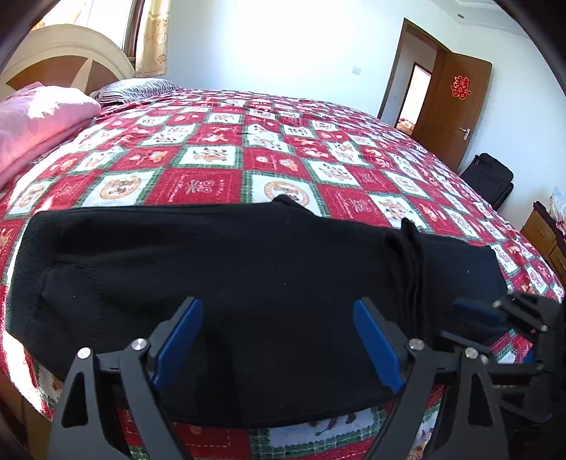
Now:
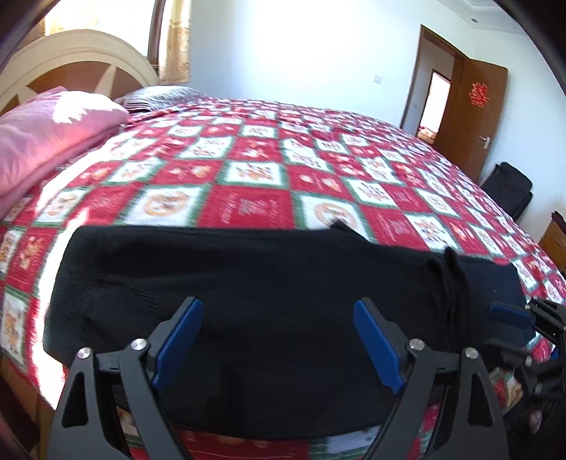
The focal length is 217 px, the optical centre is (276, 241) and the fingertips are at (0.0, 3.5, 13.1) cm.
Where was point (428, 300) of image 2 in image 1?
[388, 278]
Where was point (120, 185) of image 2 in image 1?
[83, 174]
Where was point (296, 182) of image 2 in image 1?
[250, 162]
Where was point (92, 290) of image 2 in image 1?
[46, 270]
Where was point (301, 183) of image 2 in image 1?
[256, 163]
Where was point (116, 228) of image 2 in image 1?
[70, 210]
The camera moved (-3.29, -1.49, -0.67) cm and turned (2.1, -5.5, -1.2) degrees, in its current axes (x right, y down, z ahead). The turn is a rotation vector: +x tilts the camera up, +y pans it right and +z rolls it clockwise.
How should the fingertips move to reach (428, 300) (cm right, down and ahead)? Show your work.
Same point in image 1: (388, 278)
Lens distortion: too large to triangulate
Depth by eye ~ 15.9 cm
Right of the camera ~ 14.1 cm
Down from the camera ~ 5.4 cm
From the fingertips = (right, down, depth) - fingertips = (14.1, 5.4, 15.9) - (0.0, 3.5, 13.1) = (14.1, 1.9, 2.8) cm
Would closing now pinch that exact spot? no
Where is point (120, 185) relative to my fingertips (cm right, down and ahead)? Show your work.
Same point in image 1: (83, 174)
Lens distortion: too large to triangulate
Depth by eye ~ 24.0 cm
Right of the camera ~ -21.9 cm
Down from the camera ~ -7.9 cm
From the fingertips = (right, down, depth) - fingertips = (-21.9, -7.9, 24.0) - (0.0, 3.5, 13.1) = (-21.9, -11.4, 10.9) cm
Would closing now pinch that exact spot? no
